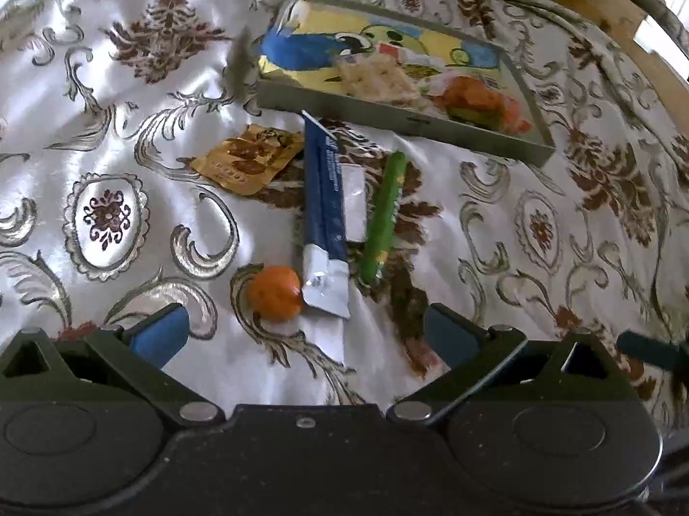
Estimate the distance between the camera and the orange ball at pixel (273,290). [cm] Its depth is about 21.3 centimetres.
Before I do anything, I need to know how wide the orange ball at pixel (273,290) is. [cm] Around 3.3 centimetres, I'd say.
